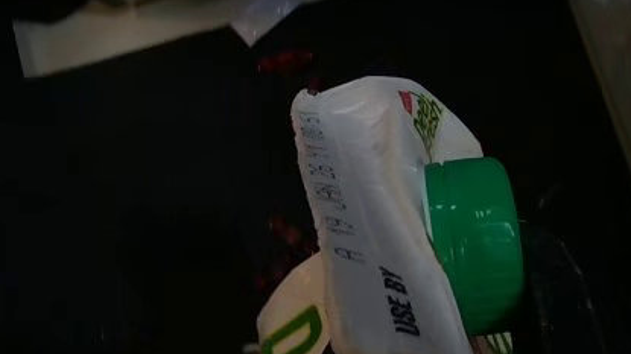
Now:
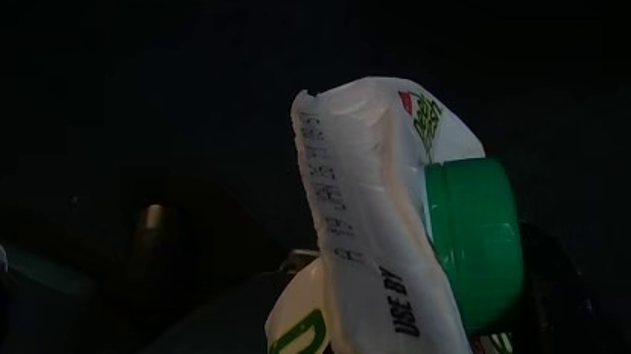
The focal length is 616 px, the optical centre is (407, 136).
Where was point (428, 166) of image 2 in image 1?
on the gripper
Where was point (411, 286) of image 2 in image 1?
on the gripper
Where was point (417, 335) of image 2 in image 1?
on the gripper
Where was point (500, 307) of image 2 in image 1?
on the gripper
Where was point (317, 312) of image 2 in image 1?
on the gripper
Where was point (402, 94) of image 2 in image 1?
on the gripper
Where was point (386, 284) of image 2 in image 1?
on the gripper
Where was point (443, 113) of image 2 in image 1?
on the gripper
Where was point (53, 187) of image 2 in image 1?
out of view
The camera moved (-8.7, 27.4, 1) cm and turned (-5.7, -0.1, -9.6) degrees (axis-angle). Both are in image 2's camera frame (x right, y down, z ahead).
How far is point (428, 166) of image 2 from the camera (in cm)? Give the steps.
Match in image 1: it moves with the camera, so can't triangulate
Depth by eye ≈ 9.3 cm
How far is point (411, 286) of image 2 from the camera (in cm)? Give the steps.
Match in image 1: it moves with the camera, so can't triangulate
Depth by eye ≈ 7.0 cm
